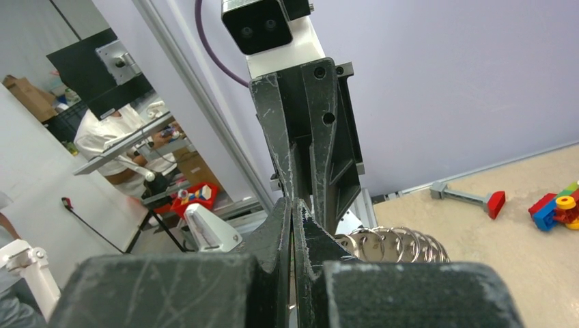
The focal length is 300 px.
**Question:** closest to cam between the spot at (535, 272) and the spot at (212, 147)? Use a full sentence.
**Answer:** Between the spot at (535, 272) and the spot at (212, 147), the one that comes first in depth is the spot at (535, 272).

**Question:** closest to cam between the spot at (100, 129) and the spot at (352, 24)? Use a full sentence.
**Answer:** Between the spot at (100, 129) and the spot at (352, 24), the one that comes first in depth is the spot at (352, 24).

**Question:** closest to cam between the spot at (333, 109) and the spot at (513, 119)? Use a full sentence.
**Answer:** Between the spot at (333, 109) and the spot at (513, 119), the one that comes first in depth is the spot at (333, 109).

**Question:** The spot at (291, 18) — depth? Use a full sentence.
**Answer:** The spot at (291, 18) sits 21 centimeters from the camera.

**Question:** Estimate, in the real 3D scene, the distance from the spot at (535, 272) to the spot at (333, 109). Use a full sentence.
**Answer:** The distance separating the spot at (535, 272) and the spot at (333, 109) is roughly 59 centimeters.

